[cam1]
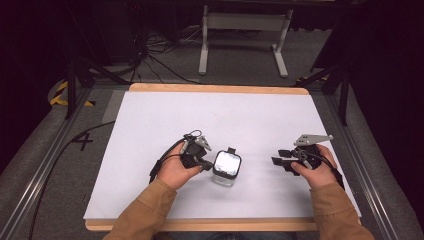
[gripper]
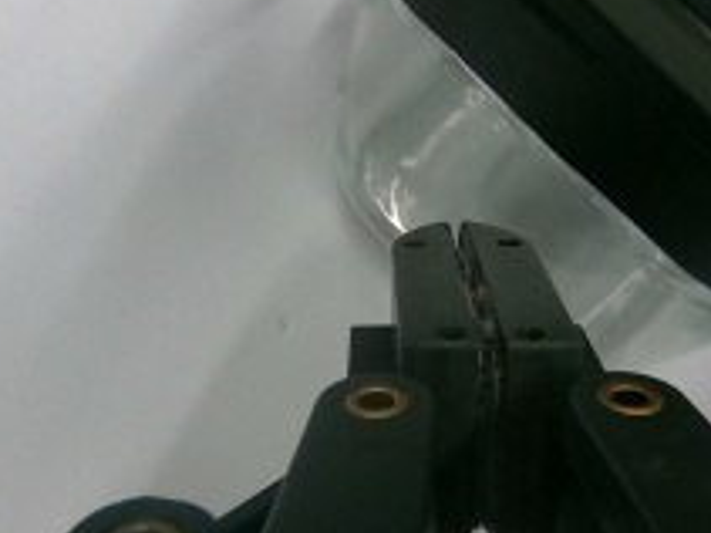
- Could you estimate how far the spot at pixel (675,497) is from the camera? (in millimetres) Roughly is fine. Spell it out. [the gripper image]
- Sixty millimetres
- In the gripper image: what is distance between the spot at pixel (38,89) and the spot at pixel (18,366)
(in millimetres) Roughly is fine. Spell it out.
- Fifty-six millimetres
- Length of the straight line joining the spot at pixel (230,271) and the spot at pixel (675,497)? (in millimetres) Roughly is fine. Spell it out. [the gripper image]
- One hundred millimetres
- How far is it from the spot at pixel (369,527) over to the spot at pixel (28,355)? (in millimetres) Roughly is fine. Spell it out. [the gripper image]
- Ninety-seven millimetres
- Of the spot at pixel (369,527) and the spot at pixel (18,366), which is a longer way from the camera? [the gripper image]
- The spot at pixel (18,366)
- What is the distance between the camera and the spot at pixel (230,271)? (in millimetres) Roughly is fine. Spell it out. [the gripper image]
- One hundred forty-four millimetres
